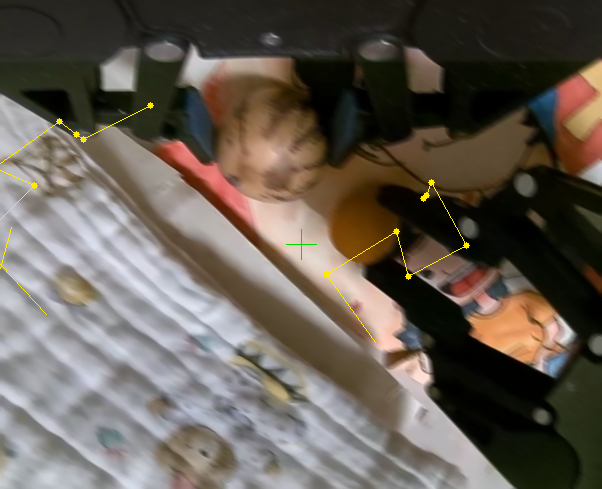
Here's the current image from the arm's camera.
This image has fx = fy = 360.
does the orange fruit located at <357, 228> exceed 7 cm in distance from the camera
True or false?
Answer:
true
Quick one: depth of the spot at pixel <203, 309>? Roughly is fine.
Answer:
14 cm
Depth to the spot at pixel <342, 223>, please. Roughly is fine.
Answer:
16 cm
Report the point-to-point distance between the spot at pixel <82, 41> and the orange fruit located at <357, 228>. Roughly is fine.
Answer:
13 cm
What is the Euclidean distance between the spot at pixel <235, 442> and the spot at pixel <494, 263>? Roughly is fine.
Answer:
12 cm
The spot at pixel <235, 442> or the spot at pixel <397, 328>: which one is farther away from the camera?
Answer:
the spot at pixel <397, 328>
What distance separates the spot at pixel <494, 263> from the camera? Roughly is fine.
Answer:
12 cm
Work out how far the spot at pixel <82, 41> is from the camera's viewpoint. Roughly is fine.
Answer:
4 cm
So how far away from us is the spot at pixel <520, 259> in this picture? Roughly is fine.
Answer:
10 cm
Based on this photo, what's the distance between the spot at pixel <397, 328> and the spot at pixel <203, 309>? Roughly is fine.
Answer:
14 cm
